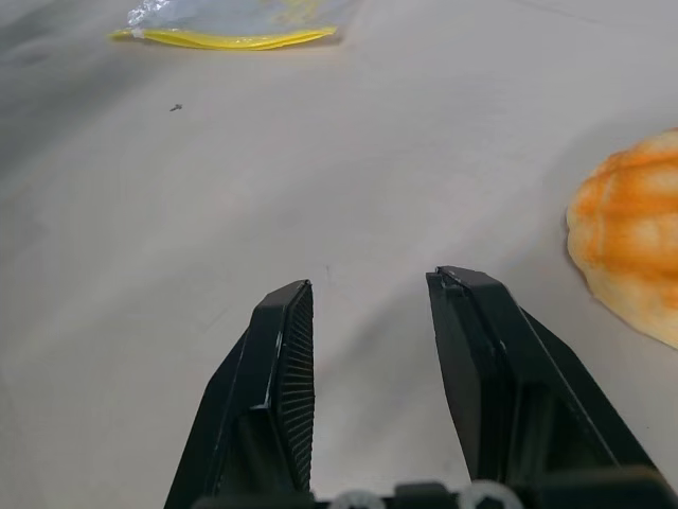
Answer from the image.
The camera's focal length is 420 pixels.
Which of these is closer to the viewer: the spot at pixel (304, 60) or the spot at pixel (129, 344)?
the spot at pixel (129, 344)
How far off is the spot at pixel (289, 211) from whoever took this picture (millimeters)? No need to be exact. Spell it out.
two hundred millimetres
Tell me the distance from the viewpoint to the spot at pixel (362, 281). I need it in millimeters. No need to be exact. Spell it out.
one hundred seventy-one millimetres
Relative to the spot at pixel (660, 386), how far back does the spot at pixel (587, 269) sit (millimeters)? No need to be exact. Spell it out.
twenty millimetres
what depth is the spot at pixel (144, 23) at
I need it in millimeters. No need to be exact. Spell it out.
three hundred forty-seven millimetres
